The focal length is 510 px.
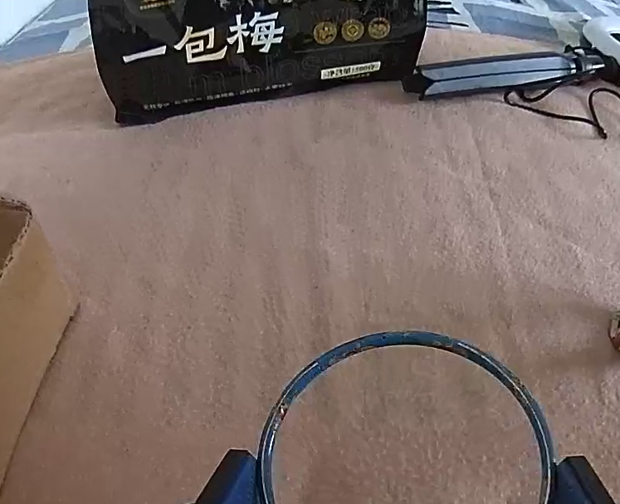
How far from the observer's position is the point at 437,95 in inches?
14.55

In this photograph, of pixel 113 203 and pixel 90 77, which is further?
pixel 90 77

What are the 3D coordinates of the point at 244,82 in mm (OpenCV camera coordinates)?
(-50, -122, 355)

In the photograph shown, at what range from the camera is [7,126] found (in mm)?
370

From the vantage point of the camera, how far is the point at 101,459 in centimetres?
18.6

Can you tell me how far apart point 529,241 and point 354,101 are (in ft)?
0.558

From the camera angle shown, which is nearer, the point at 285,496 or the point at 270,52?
the point at 285,496

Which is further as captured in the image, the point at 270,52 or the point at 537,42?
the point at 537,42

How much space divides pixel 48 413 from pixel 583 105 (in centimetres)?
43.7

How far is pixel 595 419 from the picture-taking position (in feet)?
0.616

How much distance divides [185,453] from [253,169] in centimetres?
17.6

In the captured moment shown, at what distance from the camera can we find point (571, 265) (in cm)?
25.1

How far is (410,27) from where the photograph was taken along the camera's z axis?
35.4 cm

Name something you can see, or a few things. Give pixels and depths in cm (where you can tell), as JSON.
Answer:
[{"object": "black snack bag", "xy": [260, 6], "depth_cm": 32.8}, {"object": "thin blue bangle", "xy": [343, 367]}]

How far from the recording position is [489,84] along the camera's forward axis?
364 millimetres

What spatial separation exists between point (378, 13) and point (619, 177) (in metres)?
0.207

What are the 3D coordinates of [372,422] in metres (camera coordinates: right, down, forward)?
(0.024, 0.067, 0.194)

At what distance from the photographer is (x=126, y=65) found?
321 millimetres
